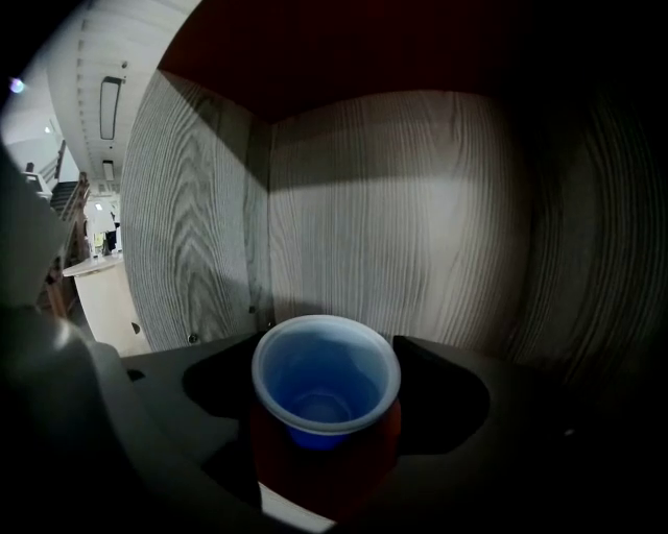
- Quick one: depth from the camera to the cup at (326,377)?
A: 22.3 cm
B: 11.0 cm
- B
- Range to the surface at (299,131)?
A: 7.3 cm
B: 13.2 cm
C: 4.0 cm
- B
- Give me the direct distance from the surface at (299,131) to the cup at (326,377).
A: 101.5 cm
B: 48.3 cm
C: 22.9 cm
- C
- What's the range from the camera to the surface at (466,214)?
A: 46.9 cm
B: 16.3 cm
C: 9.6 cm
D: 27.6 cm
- C
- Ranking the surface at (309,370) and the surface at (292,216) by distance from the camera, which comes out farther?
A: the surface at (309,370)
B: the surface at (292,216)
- B
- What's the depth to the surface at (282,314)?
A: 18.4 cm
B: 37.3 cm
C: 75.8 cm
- A
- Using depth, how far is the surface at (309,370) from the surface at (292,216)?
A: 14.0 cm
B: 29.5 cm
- A
